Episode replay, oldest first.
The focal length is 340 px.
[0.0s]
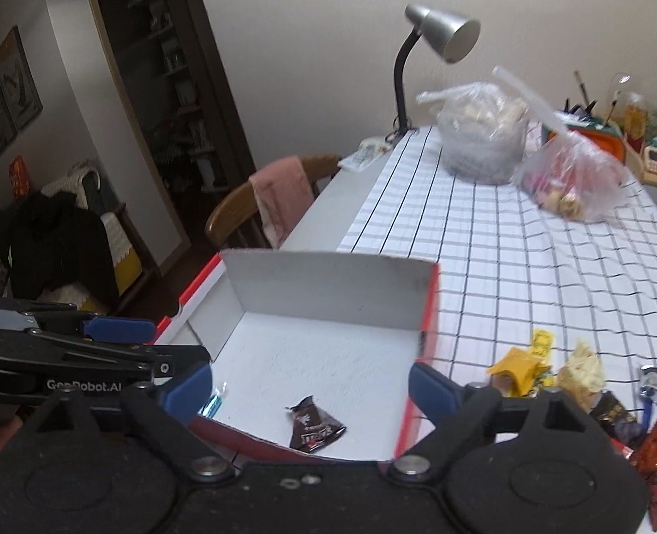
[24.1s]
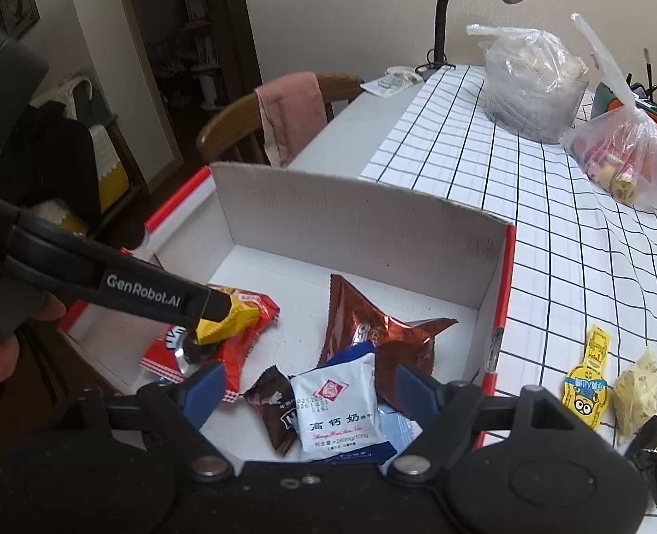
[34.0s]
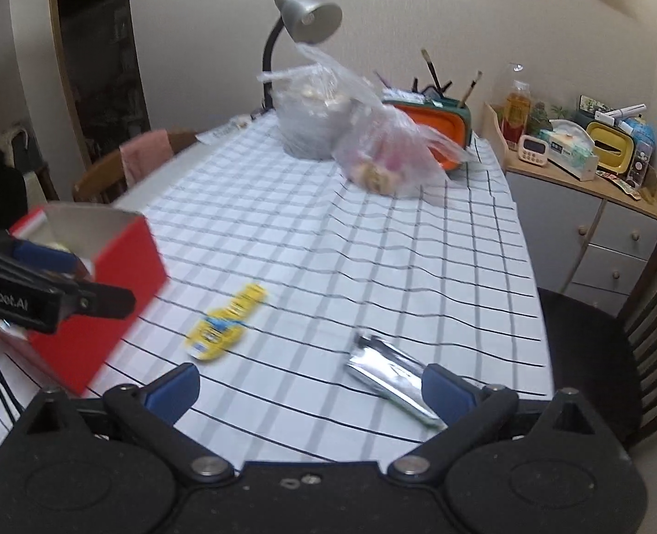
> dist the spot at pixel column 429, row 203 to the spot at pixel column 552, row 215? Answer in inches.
15.6
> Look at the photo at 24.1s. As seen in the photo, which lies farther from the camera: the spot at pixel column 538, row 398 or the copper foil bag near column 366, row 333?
copper foil bag near column 366, row 333
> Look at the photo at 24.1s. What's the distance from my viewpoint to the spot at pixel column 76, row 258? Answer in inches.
3.6
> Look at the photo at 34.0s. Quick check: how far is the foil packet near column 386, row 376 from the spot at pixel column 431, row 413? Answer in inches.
2.2
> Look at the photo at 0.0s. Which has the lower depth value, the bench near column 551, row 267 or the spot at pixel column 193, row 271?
bench near column 551, row 267
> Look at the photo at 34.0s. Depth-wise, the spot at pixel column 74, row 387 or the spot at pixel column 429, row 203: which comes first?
spot at pixel column 74, row 387
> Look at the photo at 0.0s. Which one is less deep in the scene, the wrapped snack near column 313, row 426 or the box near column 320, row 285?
wrapped snack
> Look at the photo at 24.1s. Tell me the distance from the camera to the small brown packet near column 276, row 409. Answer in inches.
8.7
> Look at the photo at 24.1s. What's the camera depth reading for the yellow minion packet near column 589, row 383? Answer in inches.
8.8
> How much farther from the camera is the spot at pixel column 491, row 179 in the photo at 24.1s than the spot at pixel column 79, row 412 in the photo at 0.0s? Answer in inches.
14.9
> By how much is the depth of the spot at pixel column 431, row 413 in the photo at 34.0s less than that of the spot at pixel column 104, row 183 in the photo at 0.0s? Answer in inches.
53.8
